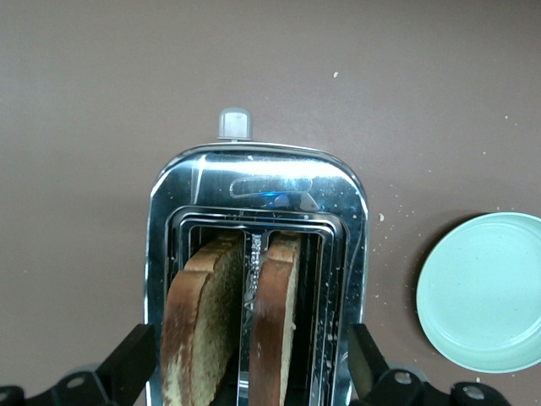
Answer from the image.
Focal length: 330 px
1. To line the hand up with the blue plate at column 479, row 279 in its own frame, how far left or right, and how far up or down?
Right 265 millimetres / down 49 millimetres.
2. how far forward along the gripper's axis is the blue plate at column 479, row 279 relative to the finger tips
Roughly 234 millimetres.
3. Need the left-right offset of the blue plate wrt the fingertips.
Right 265 millimetres.
